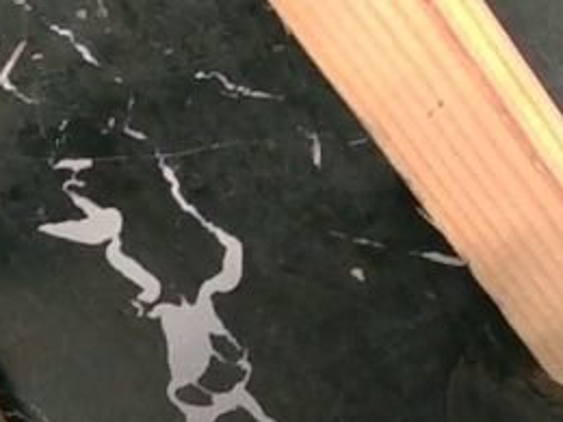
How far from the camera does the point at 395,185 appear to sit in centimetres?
14.5

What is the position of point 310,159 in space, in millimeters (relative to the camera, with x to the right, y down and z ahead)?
(4, -8, 143)

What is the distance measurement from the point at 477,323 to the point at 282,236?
0.035 metres

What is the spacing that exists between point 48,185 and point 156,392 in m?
0.042

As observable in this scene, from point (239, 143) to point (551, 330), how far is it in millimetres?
56

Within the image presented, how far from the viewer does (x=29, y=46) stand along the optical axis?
13.8 cm

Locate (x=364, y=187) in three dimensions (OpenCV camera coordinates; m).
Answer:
(0.012, -0.004, 0.145)

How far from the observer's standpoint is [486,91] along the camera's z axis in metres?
0.132

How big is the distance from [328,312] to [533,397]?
0.042 metres

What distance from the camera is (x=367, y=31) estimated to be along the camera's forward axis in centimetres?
13.2

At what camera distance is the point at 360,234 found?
0.487ft

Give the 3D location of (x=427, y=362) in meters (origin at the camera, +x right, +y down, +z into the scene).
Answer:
(0.024, 0.025, 0.157)

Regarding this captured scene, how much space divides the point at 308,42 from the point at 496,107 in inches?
1.09

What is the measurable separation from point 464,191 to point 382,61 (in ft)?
0.076

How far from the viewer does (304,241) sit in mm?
149

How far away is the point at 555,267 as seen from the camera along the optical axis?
0.468 ft

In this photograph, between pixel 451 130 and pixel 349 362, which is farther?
pixel 349 362

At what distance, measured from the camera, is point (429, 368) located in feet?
0.517

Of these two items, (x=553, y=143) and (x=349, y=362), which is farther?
(x=349, y=362)

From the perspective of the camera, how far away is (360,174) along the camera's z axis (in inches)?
5.68
